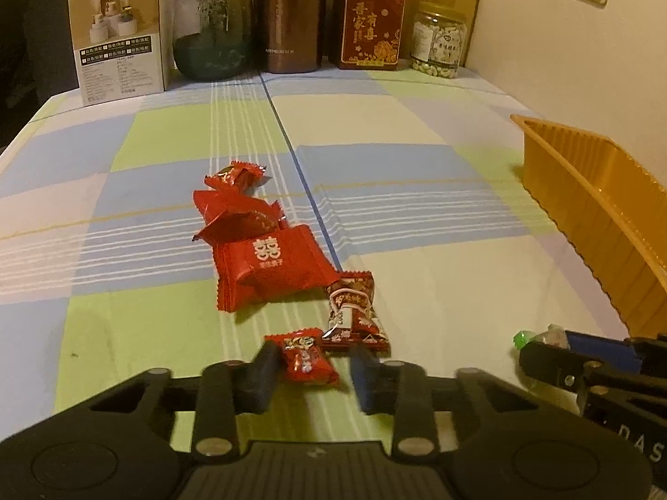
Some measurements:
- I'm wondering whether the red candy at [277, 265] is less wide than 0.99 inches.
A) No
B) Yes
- A
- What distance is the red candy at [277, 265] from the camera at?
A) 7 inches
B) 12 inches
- A
